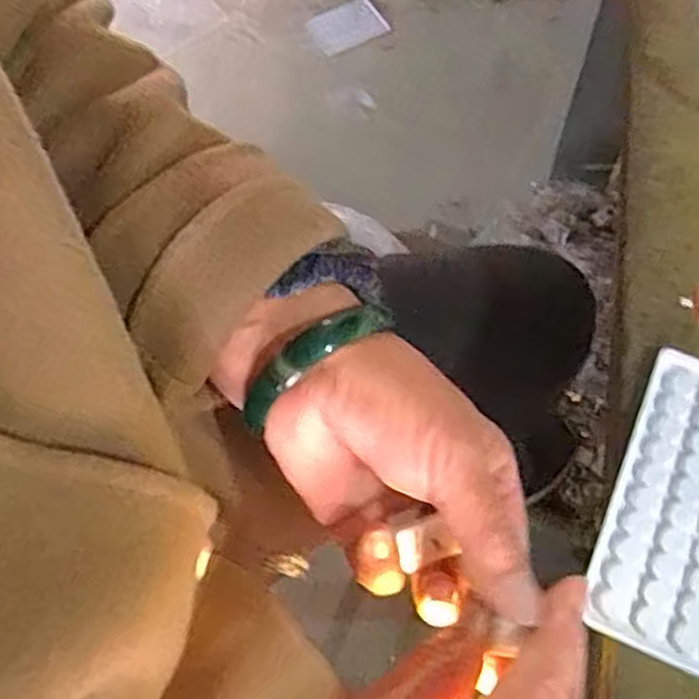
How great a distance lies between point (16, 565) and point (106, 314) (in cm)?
7.5

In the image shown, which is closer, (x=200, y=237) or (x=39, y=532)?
(x=39, y=532)

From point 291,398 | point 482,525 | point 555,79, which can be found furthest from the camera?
point 555,79

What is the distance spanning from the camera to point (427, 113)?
1347 mm

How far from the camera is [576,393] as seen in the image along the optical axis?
2.665ft

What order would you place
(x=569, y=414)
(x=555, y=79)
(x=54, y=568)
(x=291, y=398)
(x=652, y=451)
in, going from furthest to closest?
(x=555, y=79)
(x=569, y=414)
(x=652, y=451)
(x=291, y=398)
(x=54, y=568)

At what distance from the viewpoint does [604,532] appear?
0.325 m

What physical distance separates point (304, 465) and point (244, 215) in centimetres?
9.4

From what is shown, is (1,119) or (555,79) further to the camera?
(555,79)

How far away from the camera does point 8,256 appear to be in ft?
0.712

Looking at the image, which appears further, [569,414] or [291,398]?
[569,414]

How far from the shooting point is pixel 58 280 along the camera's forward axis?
0.227 metres

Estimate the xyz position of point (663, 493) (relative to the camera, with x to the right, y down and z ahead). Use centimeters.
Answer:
(13.7, 6.3, 32.8)

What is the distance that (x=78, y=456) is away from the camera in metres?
0.226

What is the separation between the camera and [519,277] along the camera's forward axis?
1.637 feet

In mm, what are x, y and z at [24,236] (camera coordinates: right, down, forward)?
(-90, -32, 220)

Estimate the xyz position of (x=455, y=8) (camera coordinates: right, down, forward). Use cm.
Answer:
(18.6, -59.5, 129.9)

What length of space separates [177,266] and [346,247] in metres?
0.063

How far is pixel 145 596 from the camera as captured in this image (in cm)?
22.3

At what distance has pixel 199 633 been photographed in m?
0.353

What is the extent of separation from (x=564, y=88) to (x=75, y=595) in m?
1.258

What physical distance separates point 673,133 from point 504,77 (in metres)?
0.991
